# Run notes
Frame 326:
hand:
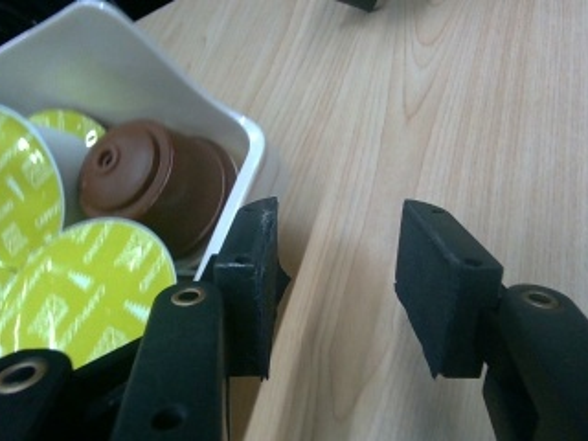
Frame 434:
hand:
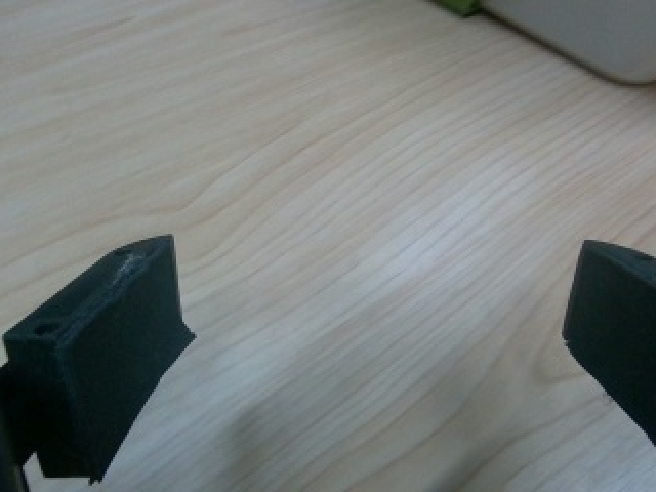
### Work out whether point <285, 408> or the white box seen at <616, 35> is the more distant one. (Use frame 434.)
From the camera's viewpoint, the farther of point <285, 408> and the white box seen at <616, 35> is the white box seen at <616, 35>.

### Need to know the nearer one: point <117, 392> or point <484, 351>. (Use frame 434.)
Between point <484, 351> and point <117, 392>, the nearer to the camera turns out to be point <117, 392>.

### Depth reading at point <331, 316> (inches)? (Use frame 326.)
Along the camera's viewing axis, point <331, 316> is 6.1 inches out.

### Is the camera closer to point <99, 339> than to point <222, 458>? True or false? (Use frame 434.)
true

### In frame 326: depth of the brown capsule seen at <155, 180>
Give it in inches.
The depth of the brown capsule seen at <155, 180> is 4.8 inches.

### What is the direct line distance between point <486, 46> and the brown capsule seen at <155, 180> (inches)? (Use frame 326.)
From point <486, 46> to the brown capsule seen at <155, 180> it is 6.1 inches.

